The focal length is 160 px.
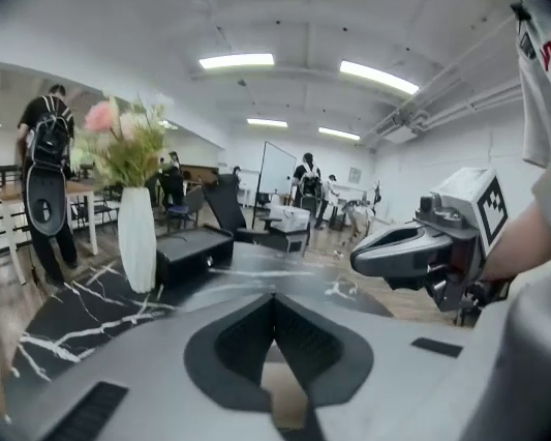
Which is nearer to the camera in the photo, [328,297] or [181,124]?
[328,297]

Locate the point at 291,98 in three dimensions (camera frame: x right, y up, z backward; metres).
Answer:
(0.436, 3.237, -3.525)

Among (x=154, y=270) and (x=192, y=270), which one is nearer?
(x=154, y=270)

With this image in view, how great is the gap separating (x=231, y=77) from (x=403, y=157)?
16.110ft

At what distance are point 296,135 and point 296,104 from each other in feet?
3.991

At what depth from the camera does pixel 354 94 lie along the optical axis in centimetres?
279.6

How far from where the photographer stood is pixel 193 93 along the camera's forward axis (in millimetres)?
3006

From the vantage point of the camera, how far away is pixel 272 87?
123.55 inches

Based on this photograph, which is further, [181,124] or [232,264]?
[181,124]

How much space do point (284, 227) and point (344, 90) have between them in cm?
348.3

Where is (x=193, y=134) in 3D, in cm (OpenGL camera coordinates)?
(-228.0, 243.5, -372.7)

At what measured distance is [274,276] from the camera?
444 millimetres

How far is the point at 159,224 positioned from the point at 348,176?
5.678m

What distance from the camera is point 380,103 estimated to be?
2.737 meters

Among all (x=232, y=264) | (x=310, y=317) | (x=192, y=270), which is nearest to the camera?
(x=310, y=317)

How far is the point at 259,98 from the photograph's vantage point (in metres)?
3.691

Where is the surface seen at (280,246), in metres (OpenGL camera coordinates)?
(0.058, -0.293, -1.711)

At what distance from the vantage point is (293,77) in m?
2.597

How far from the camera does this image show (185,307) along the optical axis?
25.8 centimetres

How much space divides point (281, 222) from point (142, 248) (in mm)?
1522

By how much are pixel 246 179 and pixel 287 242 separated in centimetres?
409.4

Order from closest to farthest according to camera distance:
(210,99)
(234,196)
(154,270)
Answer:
(154,270) < (234,196) < (210,99)

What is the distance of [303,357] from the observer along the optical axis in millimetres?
73
